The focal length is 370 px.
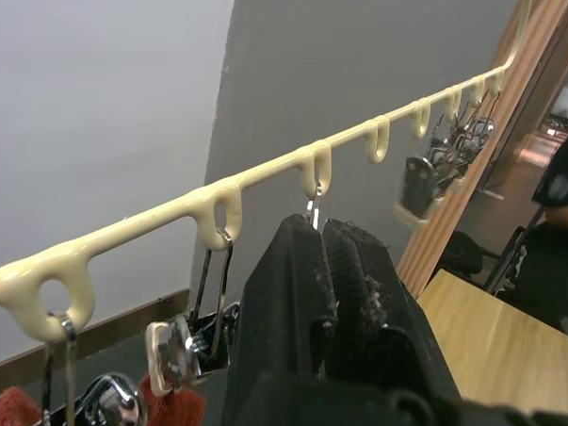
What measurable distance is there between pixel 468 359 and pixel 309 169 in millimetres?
394

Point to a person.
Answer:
[561, 219]

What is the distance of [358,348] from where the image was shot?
0.068 m

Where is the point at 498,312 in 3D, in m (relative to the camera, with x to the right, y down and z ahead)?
(0.284, 0.131, 0.482)

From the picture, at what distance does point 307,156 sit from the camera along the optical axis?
11.9cm

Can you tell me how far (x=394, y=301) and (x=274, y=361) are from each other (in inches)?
0.98

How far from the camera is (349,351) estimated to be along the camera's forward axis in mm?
69

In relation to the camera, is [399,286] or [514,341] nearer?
[399,286]

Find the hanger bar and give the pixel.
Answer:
(266, 170)

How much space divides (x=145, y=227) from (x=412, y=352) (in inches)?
2.56

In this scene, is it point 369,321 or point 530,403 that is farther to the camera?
point 530,403

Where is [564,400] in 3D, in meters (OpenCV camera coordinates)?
(0.287, 0.191, 0.372)

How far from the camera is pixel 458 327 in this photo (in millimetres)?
454

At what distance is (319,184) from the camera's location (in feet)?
0.443

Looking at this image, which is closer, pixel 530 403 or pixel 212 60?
pixel 530 403

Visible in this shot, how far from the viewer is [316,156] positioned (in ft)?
0.398

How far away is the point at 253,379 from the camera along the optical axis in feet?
0.204

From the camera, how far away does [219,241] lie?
10.3cm
